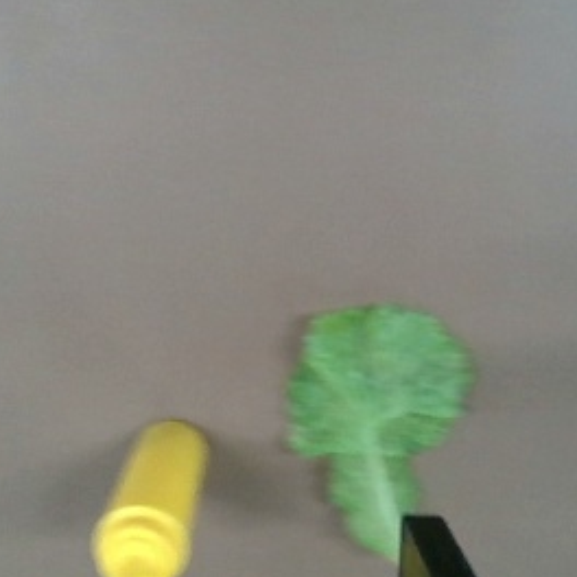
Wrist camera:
Question: If the yellow squeeze bottle at [145, 527] gets towed away from the middle of the image, which side goes last, left or right?
(A) left
(B) right
Answer: (B) right

Question: To slide the yellow squeeze bottle at [145, 527] toward the lettuce leaf, which way do I push it, right or left, from the camera's view?
(A) left
(B) right
Answer: (B) right

Question: Turn the image a quarter turn anticlockwise: which of the lettuce leaf or the yellow squeeze bottle at [145, 527] is then nearer the right-hand edge?
(A) the yellow squeeze bottle
(B) the lettuce leaf
Answer: (A) the yellow squeeze bottle

Question: Pulling the lettuce leaf toward the side edge of the photo it's closest to: right or left?
(A) left
(B) right
Answer: (B) right

Question: If y increases upward from the bottom of the image, is the y of the yellow squeeze bottle at [145, 527] minus the y of the lettuce leaf positive or negative?
(A) negative
(B) positive
Answer: (A) negative

